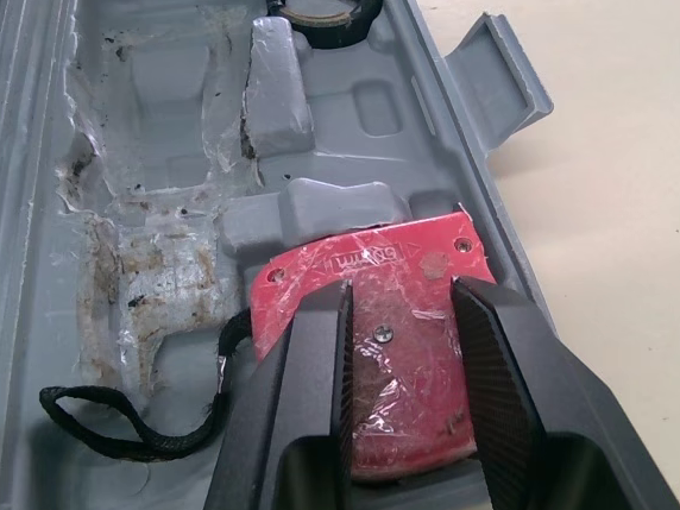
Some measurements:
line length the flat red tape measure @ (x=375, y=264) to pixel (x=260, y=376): 4.9 cm
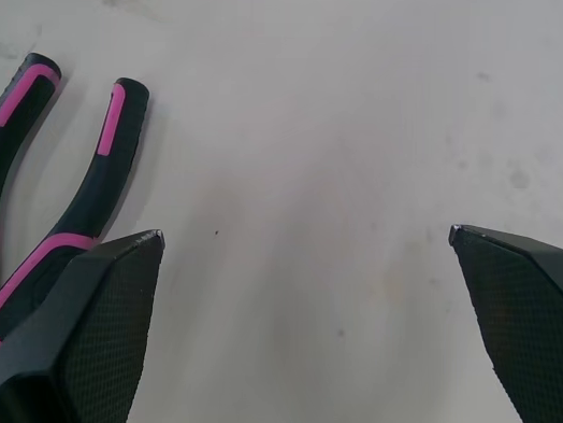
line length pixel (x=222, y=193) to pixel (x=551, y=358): 11.1 cm
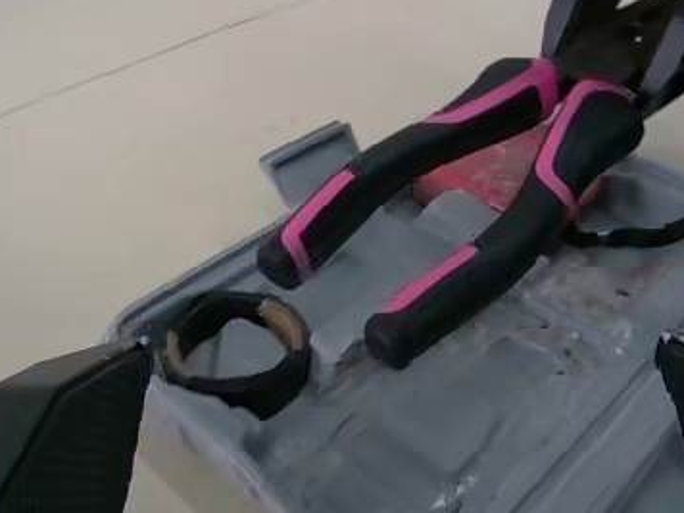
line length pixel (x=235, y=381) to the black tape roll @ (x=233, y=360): 1.0 cm
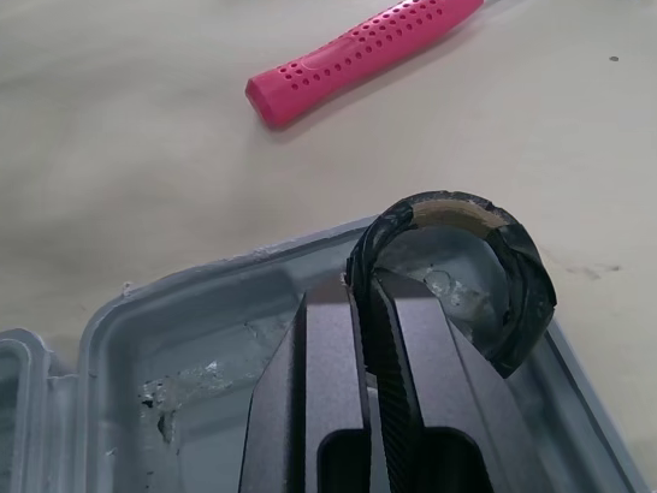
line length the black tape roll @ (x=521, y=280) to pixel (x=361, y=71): 11.9 cm
